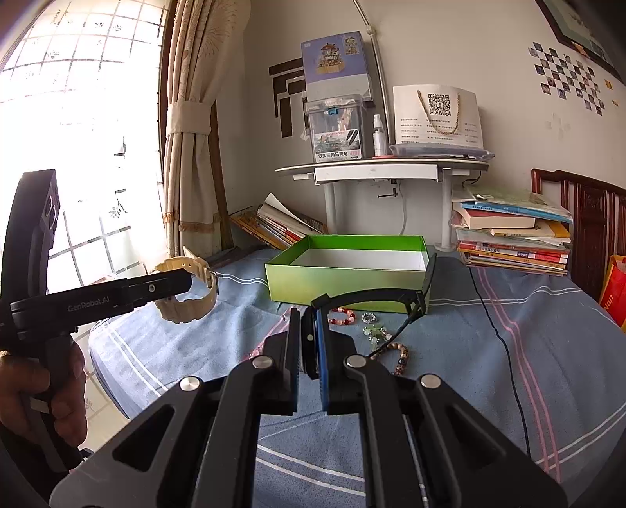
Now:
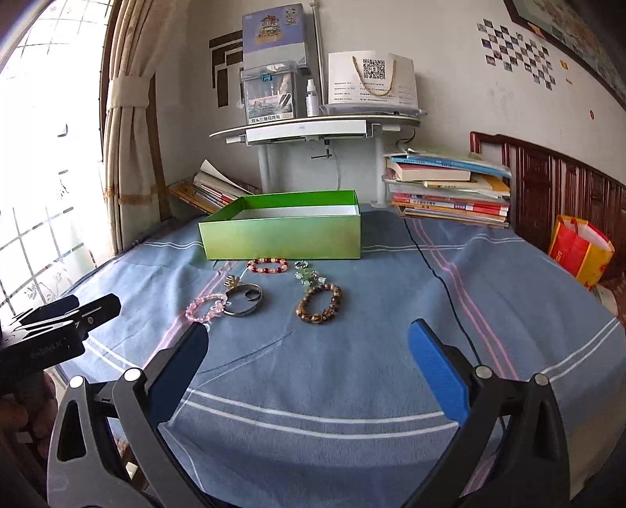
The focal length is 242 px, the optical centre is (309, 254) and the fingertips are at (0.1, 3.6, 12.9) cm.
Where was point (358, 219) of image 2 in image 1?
[429, 275]
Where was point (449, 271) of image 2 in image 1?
[511, 331]
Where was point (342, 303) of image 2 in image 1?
[408, 364]
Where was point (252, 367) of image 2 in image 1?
[314, 427]
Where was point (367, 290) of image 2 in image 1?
[432, 350]
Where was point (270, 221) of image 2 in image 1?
[339, 271]
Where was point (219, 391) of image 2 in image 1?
[279, 447]
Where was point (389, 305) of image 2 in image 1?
[452, 368]
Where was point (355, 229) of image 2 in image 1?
[423, 284]
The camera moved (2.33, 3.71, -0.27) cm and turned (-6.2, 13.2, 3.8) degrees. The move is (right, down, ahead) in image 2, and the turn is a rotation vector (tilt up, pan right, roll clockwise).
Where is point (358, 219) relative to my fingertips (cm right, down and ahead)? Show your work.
Match in image 1: (429, 275)
Lens distortion: too large to triangulate
Estimated depth ≈ 34.9 cm
Right of the camera ≈ 7.2 cm
Down from the camera ≈ -5.2 cm
Offset = (right, down, depth) - fingertips = (7.2, -5.2, 34.9) - (0.1, 3.6, 12.9) = (7.1, -8.8, 22.0) cm
Between the fingers? no
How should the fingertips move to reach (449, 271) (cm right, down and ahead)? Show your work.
Match in image 1: (511, 331)
Lens distortion: too large to triangulate
Estimated depth ≈ 30.1 cm
Right of the camera ≈ 20.0 cm
Down from the camera ≈ 2.5 cm
Offset = (right, down, depth) - fingertips = (20.0, 2.5, 30.1) - (0.1, 3.6, 12.9) = (19.9, -1.1, 17.2) cm
Between the fingers? no
